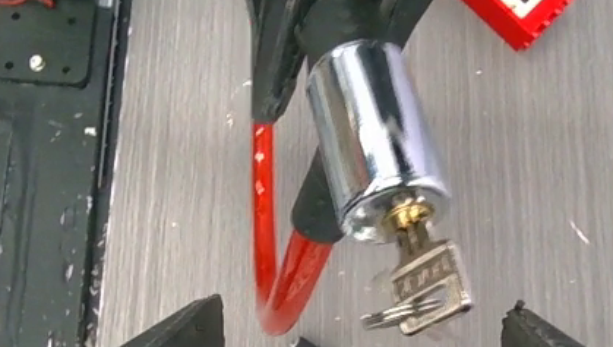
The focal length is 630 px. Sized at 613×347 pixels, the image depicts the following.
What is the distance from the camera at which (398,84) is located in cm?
14.0

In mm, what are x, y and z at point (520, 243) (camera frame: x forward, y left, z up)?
(501, -175, -57)

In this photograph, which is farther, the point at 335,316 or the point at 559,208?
the point at 559,208

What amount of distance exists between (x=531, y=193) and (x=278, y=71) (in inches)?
15.50

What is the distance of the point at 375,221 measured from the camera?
0.421 ft

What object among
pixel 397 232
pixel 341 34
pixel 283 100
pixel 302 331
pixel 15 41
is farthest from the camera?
pixel 15 41

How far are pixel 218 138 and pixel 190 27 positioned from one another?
0.315 ft

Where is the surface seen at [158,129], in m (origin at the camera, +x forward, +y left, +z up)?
(0.507, 0.112, 0.032)

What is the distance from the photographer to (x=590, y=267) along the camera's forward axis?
1.639 feet

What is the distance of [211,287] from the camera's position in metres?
0.474

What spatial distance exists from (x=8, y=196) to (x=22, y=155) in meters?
0.032

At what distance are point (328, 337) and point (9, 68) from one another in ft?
1.022

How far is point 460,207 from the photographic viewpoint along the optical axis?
507 mm

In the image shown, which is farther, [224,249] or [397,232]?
[224,249]

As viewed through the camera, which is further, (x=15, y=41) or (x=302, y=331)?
(x=15, y=41)

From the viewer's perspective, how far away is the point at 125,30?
528 mm

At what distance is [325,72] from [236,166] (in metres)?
0.363

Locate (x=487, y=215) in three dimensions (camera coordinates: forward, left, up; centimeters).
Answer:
(50.6, -14.9, -3.5)

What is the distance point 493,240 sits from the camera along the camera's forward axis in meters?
0.500

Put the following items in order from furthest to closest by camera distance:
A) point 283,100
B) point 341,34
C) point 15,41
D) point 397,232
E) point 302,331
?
point 15,41, point 302,331, point 283,100, point 341,34, point 397,232

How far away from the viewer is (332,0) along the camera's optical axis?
161mm

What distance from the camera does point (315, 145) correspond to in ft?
1.682
